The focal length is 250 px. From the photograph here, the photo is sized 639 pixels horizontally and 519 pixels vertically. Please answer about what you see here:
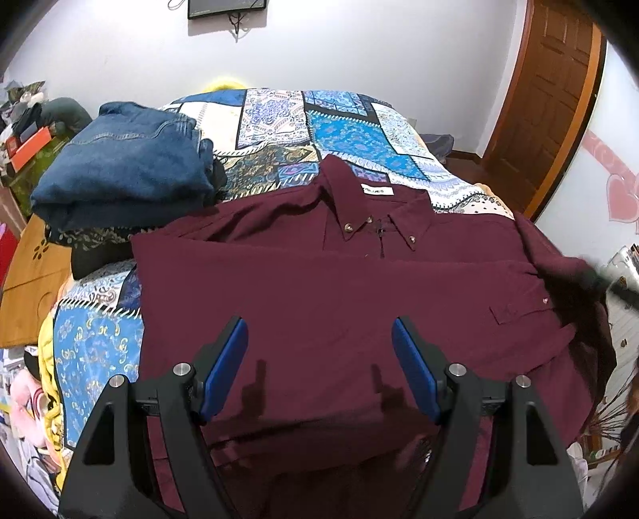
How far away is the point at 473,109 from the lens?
1457mm

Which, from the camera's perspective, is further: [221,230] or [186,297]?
[221,230]

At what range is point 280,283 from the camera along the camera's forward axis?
8.68 inches

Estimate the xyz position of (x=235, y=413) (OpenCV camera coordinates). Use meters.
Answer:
(-0.057, 0.105, 0.135)

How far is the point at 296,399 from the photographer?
0.15 metres

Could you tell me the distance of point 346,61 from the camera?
3.559 ft

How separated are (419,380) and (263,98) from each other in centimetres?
75.1

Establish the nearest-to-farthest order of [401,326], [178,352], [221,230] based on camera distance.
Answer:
[401,326], [178,352], [221,230]

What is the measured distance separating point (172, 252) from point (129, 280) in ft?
0.33

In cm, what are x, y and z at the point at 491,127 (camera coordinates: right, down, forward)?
(152.1, -115.7, 154.8)

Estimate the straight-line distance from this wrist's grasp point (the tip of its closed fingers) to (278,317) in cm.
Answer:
7.6

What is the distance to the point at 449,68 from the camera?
1.16 m

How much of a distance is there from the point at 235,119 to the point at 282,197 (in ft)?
1.36

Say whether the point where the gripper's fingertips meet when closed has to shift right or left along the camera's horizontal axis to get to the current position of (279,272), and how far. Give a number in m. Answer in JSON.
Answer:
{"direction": "left", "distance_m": 0.038}

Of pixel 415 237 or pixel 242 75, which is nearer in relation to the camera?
pixel 415 237

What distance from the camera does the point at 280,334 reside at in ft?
0.61

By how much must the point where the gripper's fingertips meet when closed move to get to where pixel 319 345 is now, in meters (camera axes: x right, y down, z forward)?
(0.000, 0.033, 0.052)

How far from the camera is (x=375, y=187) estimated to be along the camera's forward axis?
35.0 centimetres

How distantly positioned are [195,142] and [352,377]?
0.31 meters

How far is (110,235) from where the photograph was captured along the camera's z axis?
22.4cm

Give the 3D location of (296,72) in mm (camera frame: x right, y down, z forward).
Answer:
(-134, -1044, 1085)

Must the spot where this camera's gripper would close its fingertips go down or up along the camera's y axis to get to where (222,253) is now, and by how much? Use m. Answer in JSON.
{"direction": "up", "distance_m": 0.039}

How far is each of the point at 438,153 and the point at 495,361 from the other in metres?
1.59

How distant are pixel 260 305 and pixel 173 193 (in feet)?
0.48

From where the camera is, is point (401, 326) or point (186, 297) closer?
point (401, 326)

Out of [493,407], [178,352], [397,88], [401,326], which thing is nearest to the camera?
[493,407]

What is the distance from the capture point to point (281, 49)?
953 millimetres
